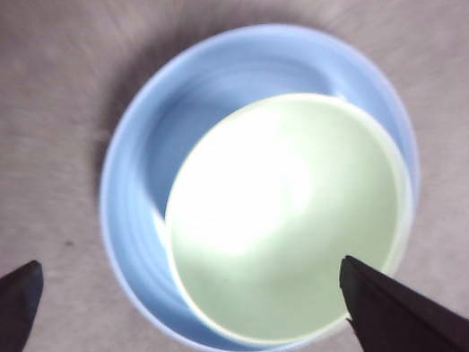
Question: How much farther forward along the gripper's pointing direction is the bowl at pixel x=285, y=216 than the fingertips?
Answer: 13.9 cm

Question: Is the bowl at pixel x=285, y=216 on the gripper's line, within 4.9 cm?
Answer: No

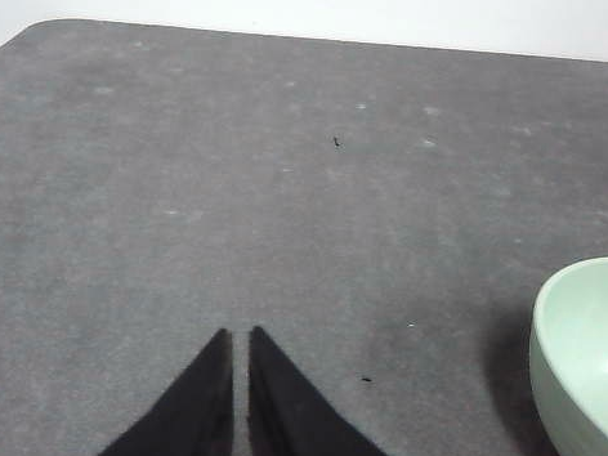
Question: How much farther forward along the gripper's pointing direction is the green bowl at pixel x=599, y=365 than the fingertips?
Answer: 12.0 cm

